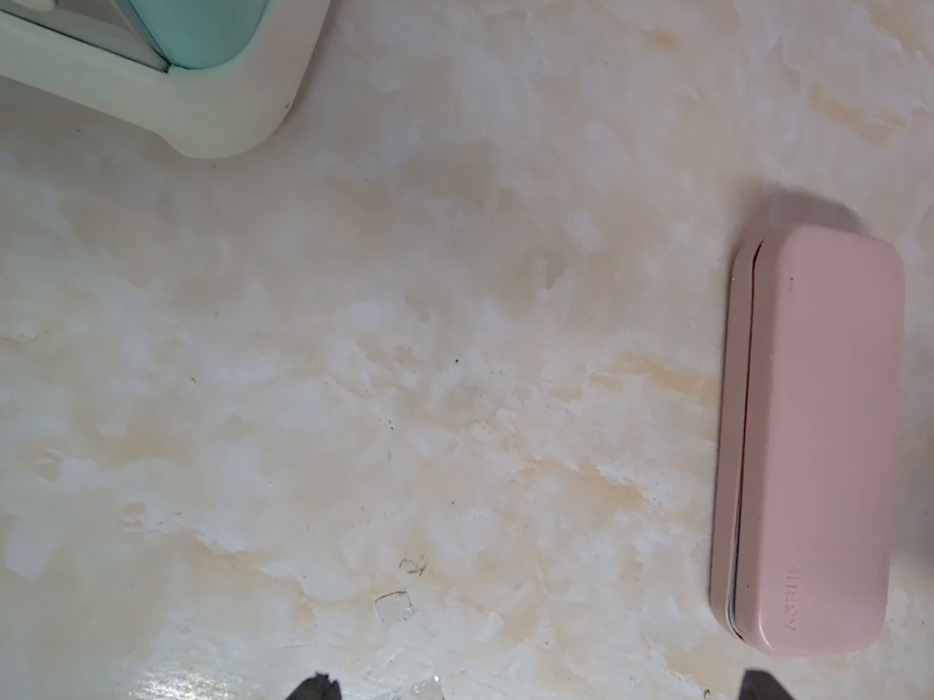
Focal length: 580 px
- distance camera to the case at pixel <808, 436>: 22.2 centimetres
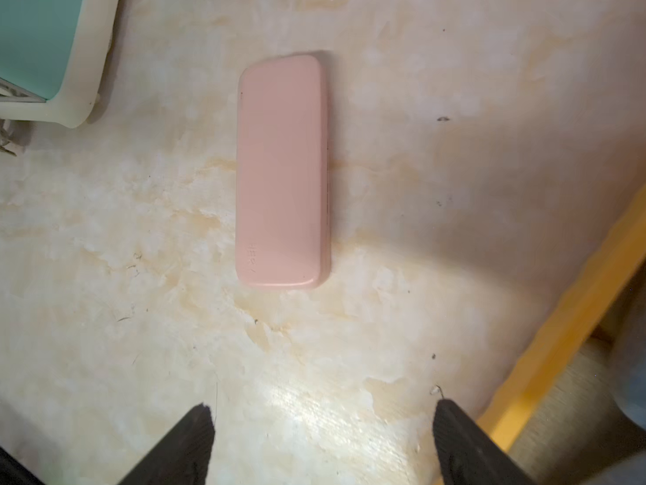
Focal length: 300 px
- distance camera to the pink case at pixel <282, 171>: 21.7 centimetres
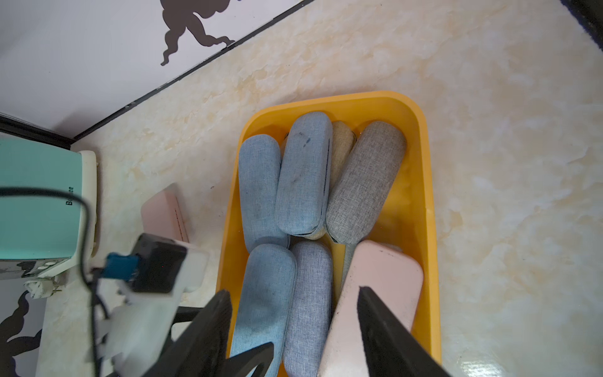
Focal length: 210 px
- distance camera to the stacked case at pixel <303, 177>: 25.6 centimetres
